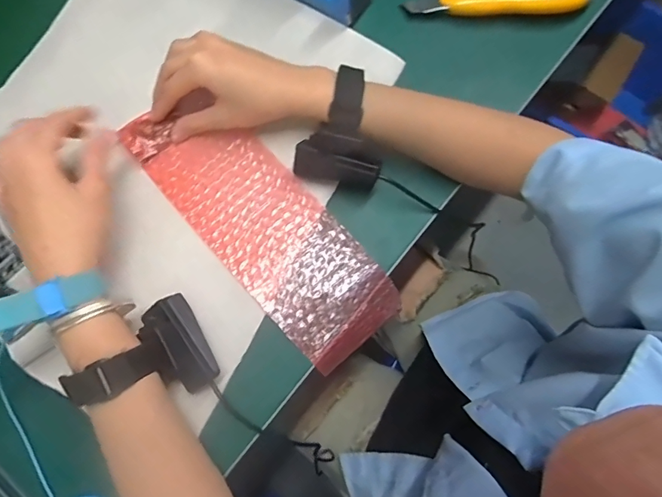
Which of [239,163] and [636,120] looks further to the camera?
[636,120]

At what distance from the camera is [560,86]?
1094 mm

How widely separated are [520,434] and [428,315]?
266mm

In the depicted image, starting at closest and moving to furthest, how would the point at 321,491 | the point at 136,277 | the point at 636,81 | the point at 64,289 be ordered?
the point at 64,289
the point at 136,277
the point at 321,491
the point at 636,81

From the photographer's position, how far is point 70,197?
0.30 metres

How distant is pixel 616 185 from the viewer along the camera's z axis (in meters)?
0.28

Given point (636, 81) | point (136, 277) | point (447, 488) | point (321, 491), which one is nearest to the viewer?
point (447, 488)

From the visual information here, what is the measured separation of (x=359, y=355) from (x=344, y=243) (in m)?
0.35

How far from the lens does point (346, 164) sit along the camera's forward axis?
1.154 ft

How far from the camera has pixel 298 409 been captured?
2.054 feet

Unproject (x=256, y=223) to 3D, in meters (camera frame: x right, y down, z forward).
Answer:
(-0.063, -0.022, 0.371)

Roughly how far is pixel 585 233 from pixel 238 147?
282 millimetres

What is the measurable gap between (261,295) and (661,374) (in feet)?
0.86

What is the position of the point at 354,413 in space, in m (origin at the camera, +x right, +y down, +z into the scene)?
(0.030, 0.211, 0.560)

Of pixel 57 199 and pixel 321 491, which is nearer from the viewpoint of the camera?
pixel 57 199

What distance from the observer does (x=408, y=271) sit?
28.87 inches

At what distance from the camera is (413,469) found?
0.47 metres

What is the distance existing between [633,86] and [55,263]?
1.42 metres

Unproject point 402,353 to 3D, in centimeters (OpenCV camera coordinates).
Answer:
(10.0, 14.6, 61.1)

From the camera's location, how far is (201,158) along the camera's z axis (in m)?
0.39

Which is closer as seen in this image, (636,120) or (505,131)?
(505,131)

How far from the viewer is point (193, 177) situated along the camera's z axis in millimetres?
383

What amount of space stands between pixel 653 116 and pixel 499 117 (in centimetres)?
113.6
